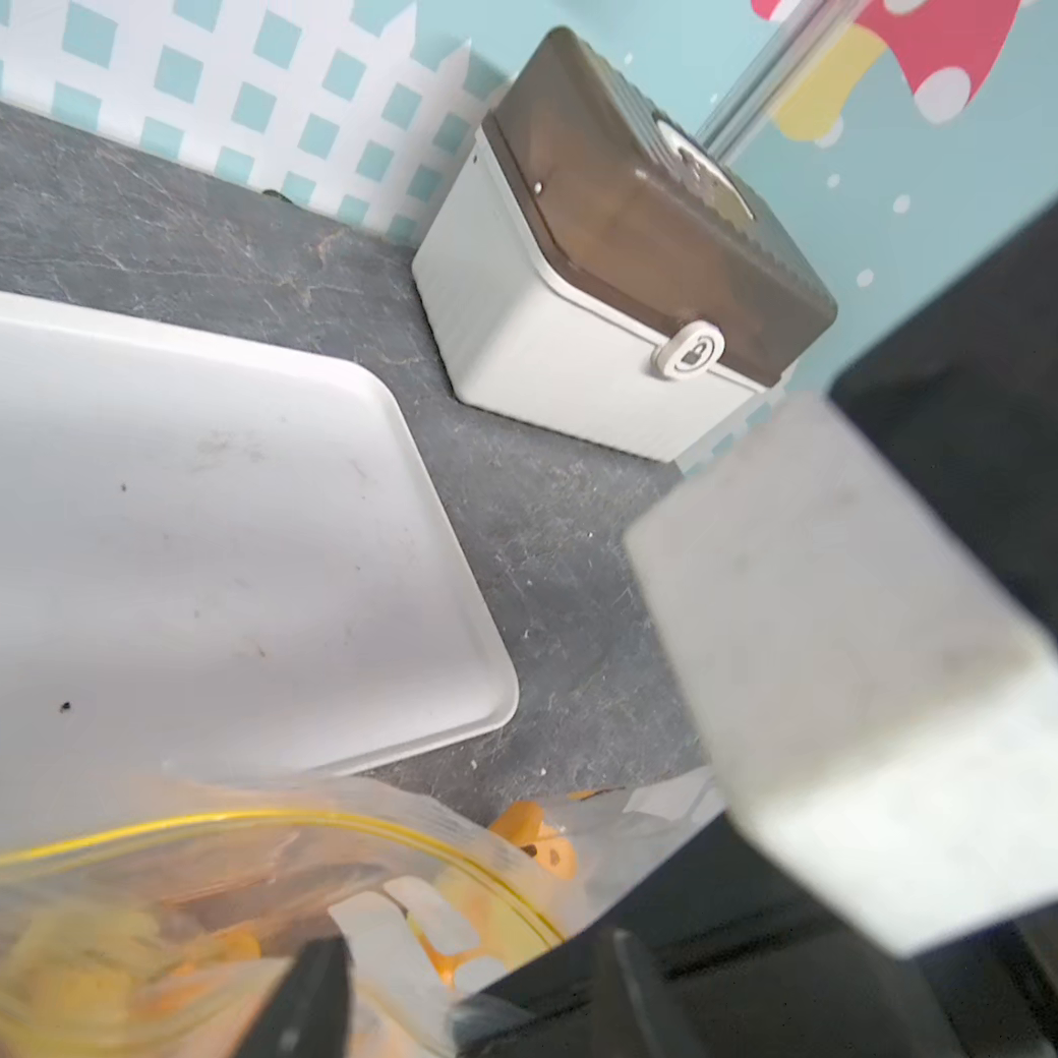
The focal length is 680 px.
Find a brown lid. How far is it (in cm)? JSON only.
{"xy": [654, 231], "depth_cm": 47.6}
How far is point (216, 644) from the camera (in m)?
0.330
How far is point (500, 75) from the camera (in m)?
0.621
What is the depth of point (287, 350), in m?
0.481
